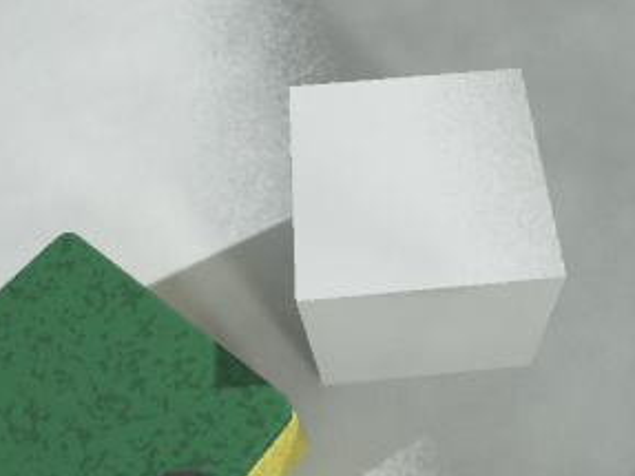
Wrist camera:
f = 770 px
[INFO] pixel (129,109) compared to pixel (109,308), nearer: Pixel (109,308).
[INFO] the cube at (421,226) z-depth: 16.2 centimeters.
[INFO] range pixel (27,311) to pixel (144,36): 12.2 centimeters.
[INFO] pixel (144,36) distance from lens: 27.2 centimeters.
